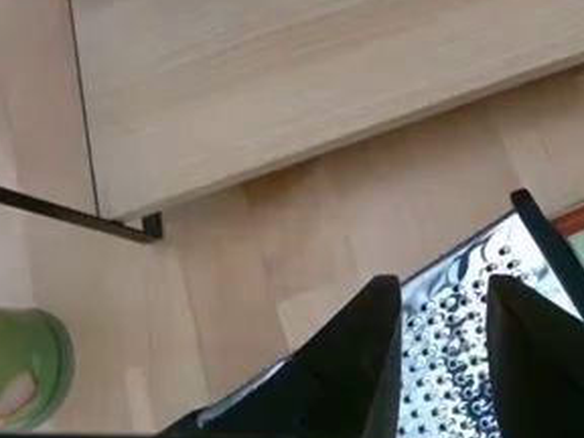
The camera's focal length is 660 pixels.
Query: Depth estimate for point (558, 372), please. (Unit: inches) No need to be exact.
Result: around 3 in
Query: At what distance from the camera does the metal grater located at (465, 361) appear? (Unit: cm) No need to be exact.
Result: around 25 cm
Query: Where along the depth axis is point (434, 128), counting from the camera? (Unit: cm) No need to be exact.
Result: around 34 cm
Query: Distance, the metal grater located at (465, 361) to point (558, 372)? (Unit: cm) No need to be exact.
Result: around 18 cm
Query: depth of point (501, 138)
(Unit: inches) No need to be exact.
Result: around 13 in
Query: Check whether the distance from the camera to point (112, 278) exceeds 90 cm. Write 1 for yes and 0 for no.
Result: 0
